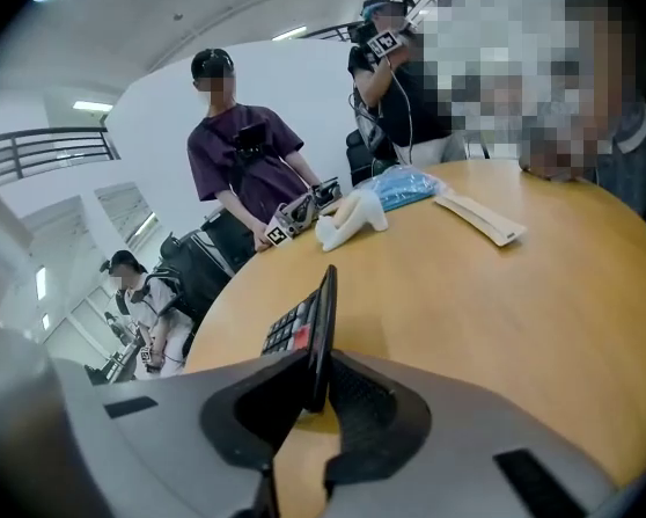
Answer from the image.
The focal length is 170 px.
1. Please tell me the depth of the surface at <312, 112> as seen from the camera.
1710mm.
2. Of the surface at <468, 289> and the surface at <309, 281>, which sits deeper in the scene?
The surface at <309, 281>.
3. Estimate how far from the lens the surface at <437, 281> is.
173mm.
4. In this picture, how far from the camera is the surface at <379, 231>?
329mm.
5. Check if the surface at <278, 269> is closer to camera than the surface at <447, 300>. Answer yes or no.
No.
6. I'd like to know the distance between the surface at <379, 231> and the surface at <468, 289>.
206mm.
